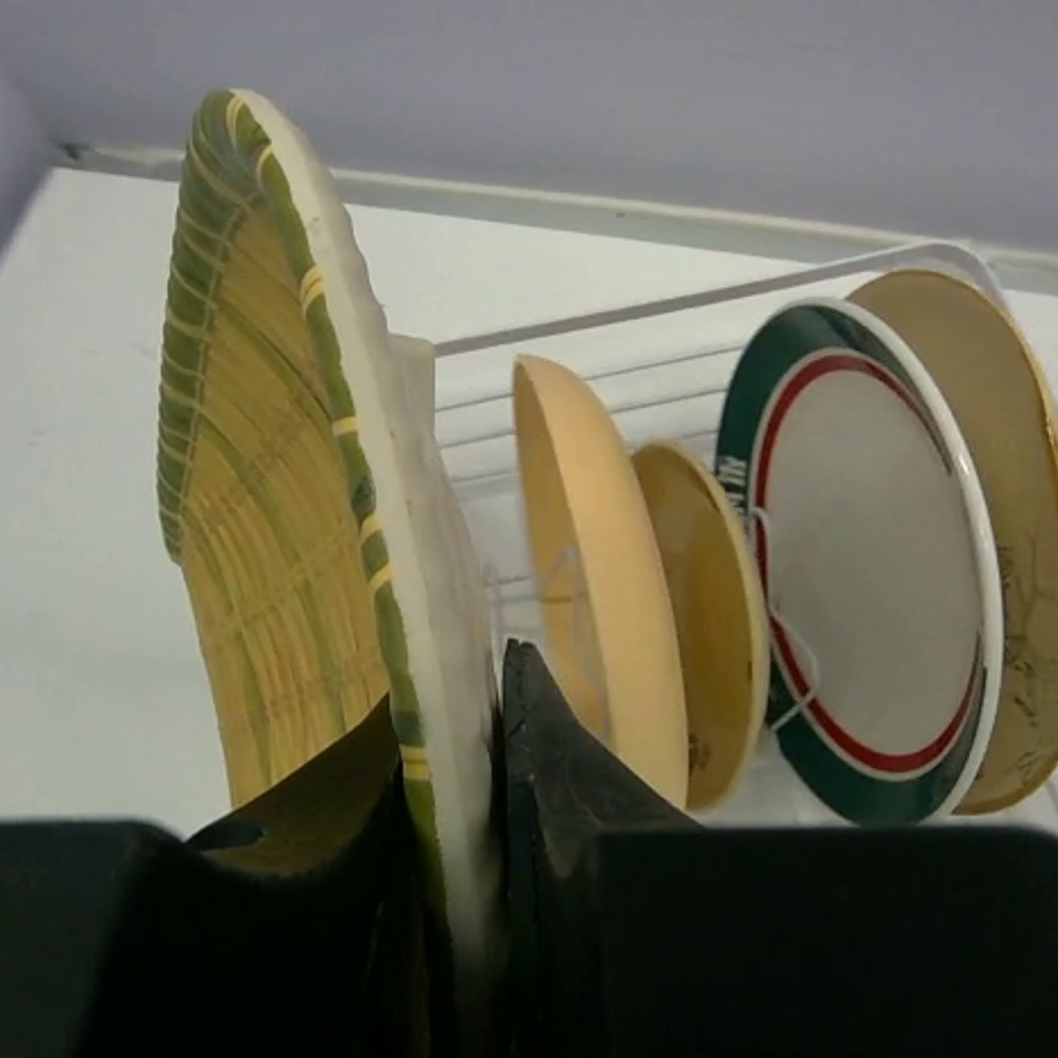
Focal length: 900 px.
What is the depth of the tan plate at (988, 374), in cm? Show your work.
True size ≈ 16.3 cm
Edges: (939, 274), (1044, 780)
Size in the image = √((1044 - 939)² + (780 - 274)²) = 517 px
Depth = focal length × true size / size in the image = 900 × 16.3 / 517 = 28.4 cm
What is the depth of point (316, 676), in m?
0.211
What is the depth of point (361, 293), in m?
0.105
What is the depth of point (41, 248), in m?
0.599
